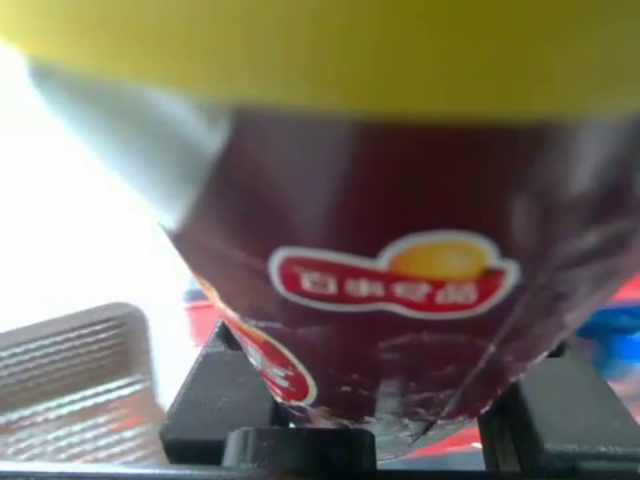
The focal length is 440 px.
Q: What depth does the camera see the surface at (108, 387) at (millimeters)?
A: around 414 mm
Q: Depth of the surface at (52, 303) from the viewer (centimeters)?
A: around 40.0 cm
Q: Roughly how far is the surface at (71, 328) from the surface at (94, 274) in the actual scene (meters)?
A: around 0.052 m
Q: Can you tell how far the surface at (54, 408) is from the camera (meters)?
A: around 0.407 m
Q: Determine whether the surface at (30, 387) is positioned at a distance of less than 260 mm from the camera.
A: nope
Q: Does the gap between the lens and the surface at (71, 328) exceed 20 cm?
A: yep
